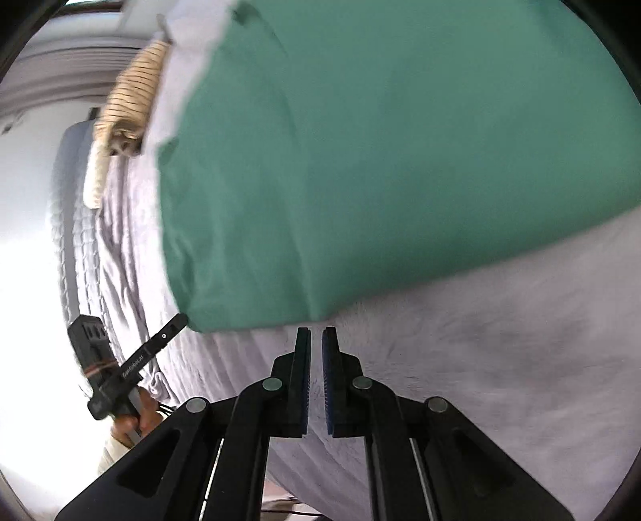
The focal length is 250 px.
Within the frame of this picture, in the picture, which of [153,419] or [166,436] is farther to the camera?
[153,419]

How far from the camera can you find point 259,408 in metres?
0.064

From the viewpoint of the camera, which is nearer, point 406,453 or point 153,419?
point 406,453

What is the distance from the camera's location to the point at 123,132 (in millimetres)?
477

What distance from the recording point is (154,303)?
495 millimetres

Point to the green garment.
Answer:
[361,160]

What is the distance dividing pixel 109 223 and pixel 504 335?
1118mm

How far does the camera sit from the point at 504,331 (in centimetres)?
11.3

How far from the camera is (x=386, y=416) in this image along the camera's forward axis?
2.29 inches

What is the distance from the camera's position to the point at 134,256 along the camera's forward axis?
60.8 cm

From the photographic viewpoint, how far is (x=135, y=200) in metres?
0.563

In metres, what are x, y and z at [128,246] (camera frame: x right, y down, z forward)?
(-0.629, -0.083, 0.657)

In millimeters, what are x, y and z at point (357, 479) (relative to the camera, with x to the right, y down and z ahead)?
(46, 229, 195)

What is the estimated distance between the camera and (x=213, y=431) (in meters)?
0.059

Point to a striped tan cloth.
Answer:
(132, 92)

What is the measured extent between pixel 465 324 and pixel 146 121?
0.872 metres

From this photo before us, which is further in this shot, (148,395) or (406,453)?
(148,395)

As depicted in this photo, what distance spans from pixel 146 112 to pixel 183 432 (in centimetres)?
84.7

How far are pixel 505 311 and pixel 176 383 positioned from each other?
62.0 cm
